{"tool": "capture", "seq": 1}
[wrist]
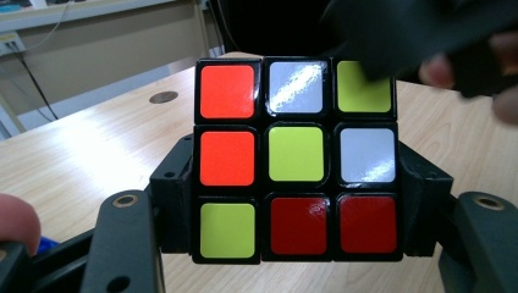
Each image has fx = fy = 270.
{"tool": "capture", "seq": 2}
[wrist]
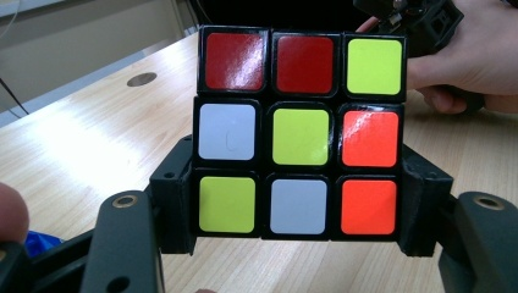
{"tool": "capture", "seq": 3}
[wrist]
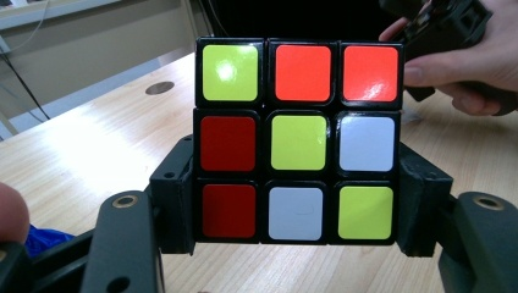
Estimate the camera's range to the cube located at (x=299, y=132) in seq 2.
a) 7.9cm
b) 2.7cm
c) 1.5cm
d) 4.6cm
a) 7.9cm
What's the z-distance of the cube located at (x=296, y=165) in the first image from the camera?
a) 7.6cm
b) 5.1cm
a) 7.6cm
